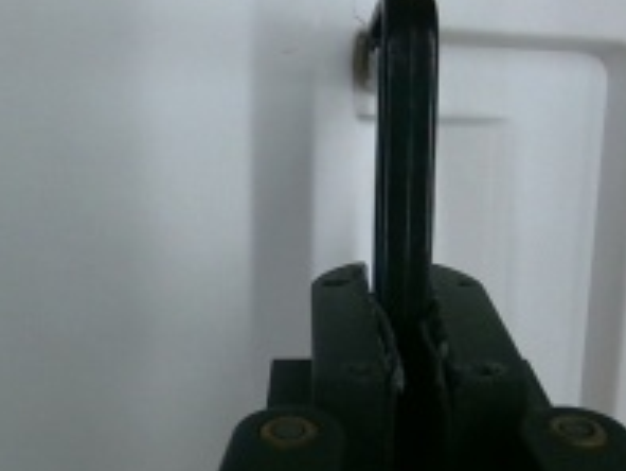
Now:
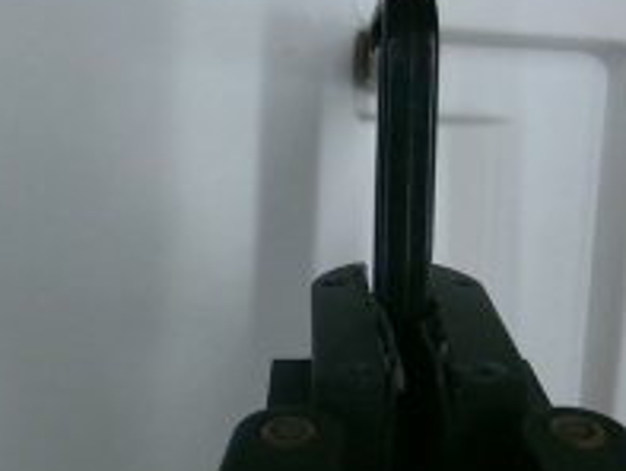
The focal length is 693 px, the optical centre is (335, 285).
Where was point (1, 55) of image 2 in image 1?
out of view
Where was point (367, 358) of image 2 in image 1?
on the gripper
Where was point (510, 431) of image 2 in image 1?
on the gripper
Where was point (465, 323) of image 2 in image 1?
on the gripper
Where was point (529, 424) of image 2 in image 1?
on the gripper
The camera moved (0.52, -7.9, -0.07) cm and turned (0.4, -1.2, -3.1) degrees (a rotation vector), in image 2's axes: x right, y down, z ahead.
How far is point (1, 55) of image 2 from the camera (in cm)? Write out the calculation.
In image 1: out of view, so can't triangulate
Depth by eye ≈ 27.2 cm
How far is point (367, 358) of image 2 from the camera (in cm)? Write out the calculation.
In image 1: it moves with the camera, so can't triangulate
Depth by eye ≈ 8.4 cm
